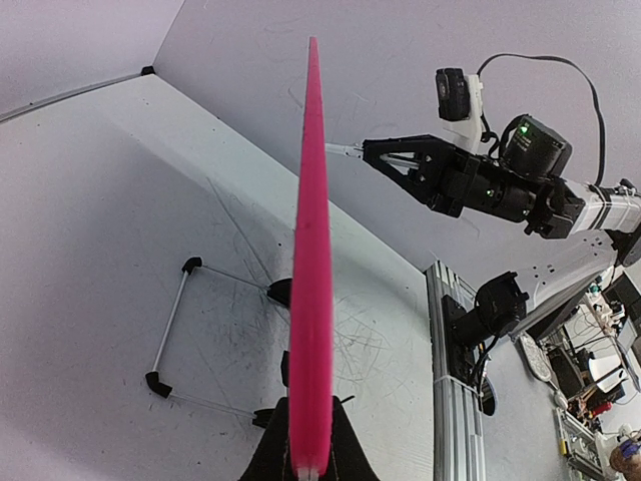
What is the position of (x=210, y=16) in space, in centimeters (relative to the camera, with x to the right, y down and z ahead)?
(-19.5, -41.9, 54.5)

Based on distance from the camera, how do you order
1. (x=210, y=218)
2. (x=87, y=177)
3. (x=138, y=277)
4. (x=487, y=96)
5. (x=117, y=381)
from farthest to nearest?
(x=487, y=96) → (x=210, y=218) → (x=87, y=177) → (x=138, y=277) → (x=117, y=381)

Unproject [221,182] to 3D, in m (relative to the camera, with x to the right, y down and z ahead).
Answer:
(-0.132, -0.076, 0.484)

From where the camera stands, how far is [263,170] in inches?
22.78

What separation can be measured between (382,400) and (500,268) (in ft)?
1.573

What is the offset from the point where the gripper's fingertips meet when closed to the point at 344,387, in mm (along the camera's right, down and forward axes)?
(37, 126, 275)

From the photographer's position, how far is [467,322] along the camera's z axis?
54.4 cm

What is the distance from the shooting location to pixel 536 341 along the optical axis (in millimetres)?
843

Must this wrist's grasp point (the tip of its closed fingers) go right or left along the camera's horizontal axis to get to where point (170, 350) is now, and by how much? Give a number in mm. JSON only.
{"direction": "left", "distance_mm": 128}

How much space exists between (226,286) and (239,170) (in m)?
0.229

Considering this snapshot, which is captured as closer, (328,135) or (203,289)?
(203,289)

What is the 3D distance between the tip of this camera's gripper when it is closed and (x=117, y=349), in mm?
230

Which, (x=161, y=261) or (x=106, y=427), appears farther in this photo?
(x=161, y=261)

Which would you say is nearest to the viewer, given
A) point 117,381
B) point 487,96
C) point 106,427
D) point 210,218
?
point 106,427

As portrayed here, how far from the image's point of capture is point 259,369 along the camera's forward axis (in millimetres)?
322

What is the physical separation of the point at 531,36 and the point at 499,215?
396 millimetres

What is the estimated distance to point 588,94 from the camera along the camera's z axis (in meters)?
0.466

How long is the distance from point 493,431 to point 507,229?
408 mm

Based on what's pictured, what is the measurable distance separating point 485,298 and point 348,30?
515mm

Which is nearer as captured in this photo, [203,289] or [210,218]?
[203,289]

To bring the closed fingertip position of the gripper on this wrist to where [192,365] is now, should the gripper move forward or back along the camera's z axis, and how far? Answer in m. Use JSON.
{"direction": "forward", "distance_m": 0.188}

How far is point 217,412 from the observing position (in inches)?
10.43

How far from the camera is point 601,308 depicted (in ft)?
6.333

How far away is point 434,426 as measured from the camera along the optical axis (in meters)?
0.408

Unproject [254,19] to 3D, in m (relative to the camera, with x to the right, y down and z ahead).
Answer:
(-0.106, -0.396, 0.538)

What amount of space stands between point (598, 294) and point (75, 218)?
3122mm

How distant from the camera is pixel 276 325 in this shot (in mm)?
375
